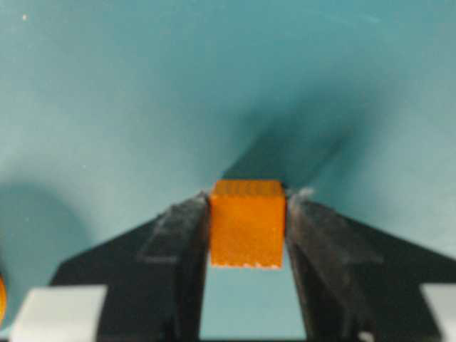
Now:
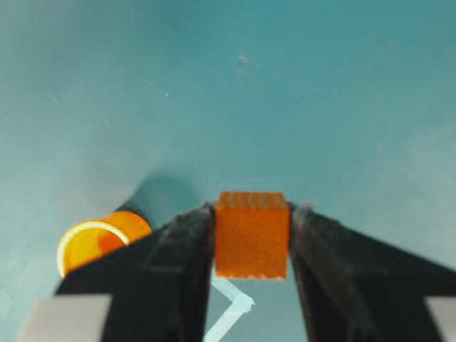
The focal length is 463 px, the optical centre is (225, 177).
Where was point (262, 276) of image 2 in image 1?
moved
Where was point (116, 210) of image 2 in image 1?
out of view
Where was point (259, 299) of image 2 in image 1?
out of view
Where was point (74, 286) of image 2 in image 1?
on the gripper
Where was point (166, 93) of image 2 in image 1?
out of view
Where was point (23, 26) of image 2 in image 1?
out of view
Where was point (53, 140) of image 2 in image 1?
out of view
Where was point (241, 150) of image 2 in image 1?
hidden
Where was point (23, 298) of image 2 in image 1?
out of view
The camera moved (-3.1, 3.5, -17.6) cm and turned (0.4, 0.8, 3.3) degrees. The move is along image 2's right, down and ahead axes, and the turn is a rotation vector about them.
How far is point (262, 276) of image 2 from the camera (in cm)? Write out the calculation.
In image 1: it moved, so can't triangulate
Depth: about 13.7 cm
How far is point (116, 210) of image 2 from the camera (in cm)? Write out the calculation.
In image 1: out of view, so can't triangulate
Depth: about 33.0 cm
